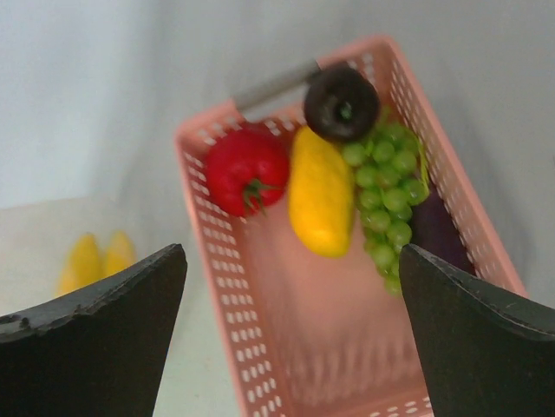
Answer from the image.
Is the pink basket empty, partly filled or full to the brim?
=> Partly filled
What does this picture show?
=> A gripper's two dark fingers reach over a pink plastic basket holding some fruit and vegetables, with blurry yellow objects off to the left.
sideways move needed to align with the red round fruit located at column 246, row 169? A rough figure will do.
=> Left: 0.04m.
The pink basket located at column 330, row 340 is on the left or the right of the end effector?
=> Right.
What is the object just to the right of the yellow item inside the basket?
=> It is a bunch of green grapes.
